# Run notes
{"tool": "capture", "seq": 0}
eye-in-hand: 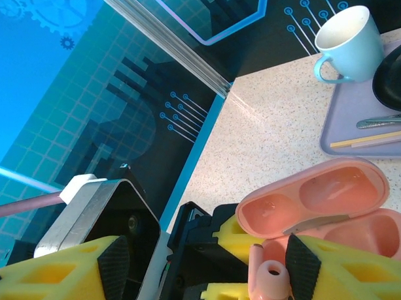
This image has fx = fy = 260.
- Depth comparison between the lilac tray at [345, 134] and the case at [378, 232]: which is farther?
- The lilac tray.
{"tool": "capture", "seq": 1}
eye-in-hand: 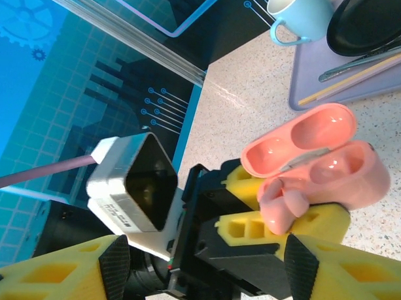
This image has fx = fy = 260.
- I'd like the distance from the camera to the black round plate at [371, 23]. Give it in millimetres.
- About 384 millimeters.
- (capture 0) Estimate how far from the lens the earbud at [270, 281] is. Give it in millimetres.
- About 90 millimeters.
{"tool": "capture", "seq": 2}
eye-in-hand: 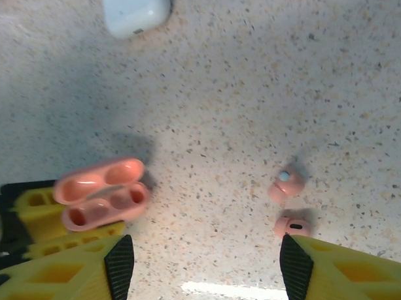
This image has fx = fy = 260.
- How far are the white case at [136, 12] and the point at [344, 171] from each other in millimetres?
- About 181 millimeters.
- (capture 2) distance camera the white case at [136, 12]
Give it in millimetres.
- About 193 millimeters.
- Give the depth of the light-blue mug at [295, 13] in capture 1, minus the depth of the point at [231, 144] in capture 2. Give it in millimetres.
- 241 millimeters.
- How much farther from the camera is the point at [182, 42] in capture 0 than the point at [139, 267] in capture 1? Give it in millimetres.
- 567 millimeters.
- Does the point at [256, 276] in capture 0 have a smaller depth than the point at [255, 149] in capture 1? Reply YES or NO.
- YES.
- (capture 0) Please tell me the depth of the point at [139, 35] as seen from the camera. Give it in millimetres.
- About 717 millimeters.
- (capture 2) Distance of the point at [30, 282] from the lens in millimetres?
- About 60 millimeters.
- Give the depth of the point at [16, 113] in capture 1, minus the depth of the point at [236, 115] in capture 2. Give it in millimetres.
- 424 millimeters.
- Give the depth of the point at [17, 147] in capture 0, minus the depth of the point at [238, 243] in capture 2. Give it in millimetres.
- 392 millimeters.
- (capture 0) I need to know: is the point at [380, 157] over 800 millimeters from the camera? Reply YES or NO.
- NO.
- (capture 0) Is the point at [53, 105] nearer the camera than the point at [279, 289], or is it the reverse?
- The point at [279, 289].
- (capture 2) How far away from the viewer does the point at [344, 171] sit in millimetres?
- About 148 millimeters.
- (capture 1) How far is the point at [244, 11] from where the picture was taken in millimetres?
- About 598 millimeters.
